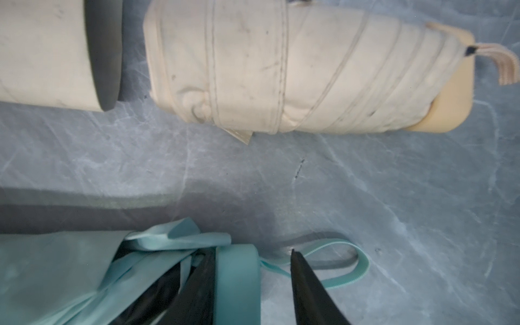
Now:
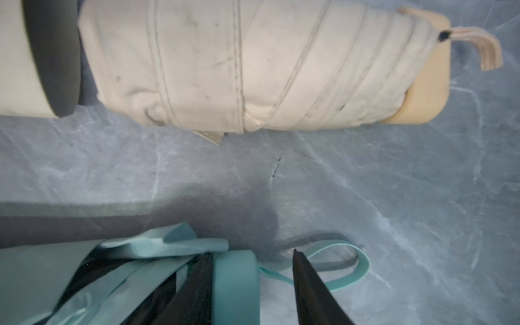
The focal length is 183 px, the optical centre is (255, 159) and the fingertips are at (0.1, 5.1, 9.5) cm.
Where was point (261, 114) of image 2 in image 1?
[298, 116]
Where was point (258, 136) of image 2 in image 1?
[283, 138]
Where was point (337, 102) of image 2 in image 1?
[369, 108]
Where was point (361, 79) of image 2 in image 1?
[393, 87]
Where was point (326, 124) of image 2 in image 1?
[355, 129]
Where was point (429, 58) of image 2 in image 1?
[456, 71]
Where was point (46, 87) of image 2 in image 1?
[96, 82]
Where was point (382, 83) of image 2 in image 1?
[412, 92]
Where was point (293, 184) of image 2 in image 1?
[315, 185]
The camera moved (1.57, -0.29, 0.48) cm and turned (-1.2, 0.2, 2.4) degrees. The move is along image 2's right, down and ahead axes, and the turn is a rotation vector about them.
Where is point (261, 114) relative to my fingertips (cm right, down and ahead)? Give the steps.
Same point in image 1: (298, 116)
Lens distortion: small
Without the rotation = (298, 116) rotated by (1.2, -0.2, -2.4) degrees = (296, 110)
Parallax in x = 296 − 261 = 35 px
Pixels from centre = 296 − 255 = 41 px
Depth = (focal length × move right − pixels from centre × move ahead) / parallax = (183 × 1.57 − 41 × 0.48) / 35 = (287.31 − 19.68) / 35 = 267.63 / 35 = 7.6 cm
Right of the camera = (x − centre x) × depth / focal length = (261 − 255) × 7.6 / 183 = 0.2 cm
Down from the camera = (y − centre y) × depth / focal length = (114 − 159) × 7.6 / 183 = -1.9 cm
From the fingertips = (right, down, depth) − fingertips = (0.2, -1.9, 7.6) − (0.1, 5.1, 9.5) = (0.1, -7.0, -1.9) cm
Between the fingers? no
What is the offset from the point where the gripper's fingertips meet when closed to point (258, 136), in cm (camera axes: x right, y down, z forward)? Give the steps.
Same point in image 1: (283, 138)
Lens distortion: small
Without the rotation = (283, 138) rotated by (1.2, -0.2, -2.4) degrees = (281, 133)
Parallax in x = 281 − 258 = 23 px
Pixels from centre = 281 − 255 = 26 px
Depth = (focal length × move right − pixels from centre × move ahead) / parallax = (183 × 1.57 − 26 × 0.48) / 23 = (287.31 − 12.48) / 23 = 274.83 / 23 = 11.9 cm
Right of the camera = (x − centre x) × depth / focal length = (258 − 255) × 11.9 / 183 = 0.2 cm
Down from the camera = (y − centre y) × depth / focal length = (136 − 159) × 11.9 / 183 = -1.5 cm
From the fingertips = (right, down, depth) − fingertips = (0.2, -1.5, 11.9) − (0.1, 5.1, 9.5) = (0.1, -6.6, 2.4) cm
Between the fingers? no
